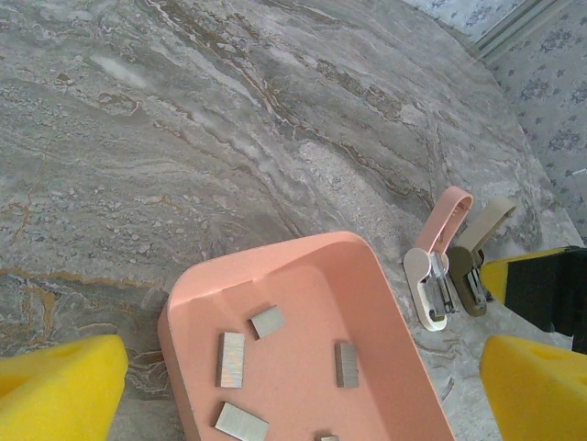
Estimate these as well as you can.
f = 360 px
**For this image, determine the depth of the spot at pixel (509, 139).
[a] 366 mm
[b] 230 mm
[c] 583 mm
[d] 928 mm**
[c] 583 mm

**How far is the opened pink-and-white mini stapler seen at (430, 280) to the spot at pixel (369, 39)?
[a] 194 mm
[b] 316 mm**
[b] 316 mm

**Checking: how far is the spot at pixel (509, 139) from the spot at pixel (62, 183)?
[a] 2373 mm
[b] 4625 mm
[c] 625 mm
[d] 1218 mm**
[c] 625 mm

**Measure the spot at pixel (379, 141) to the spot at pixel (270, 401), straight line.
[a] 263 mm
[b] 441 mm**
[a] 263 mm

**Depth-wise, the opened pink-and-white mini stapler seen at (430, 280) or the spot at pixel (270, 401): which comes first?
[a] the opened pink-and-white mini stapler seen at (430, 280)
[b] the spot at pixel (270, 401)**
[b] the spot at pixel (270, 401)

**Is distance camera to the spot at pixel (138, 18) smaller than 100 mm?
[a] No
[b] Yes**
[a] No

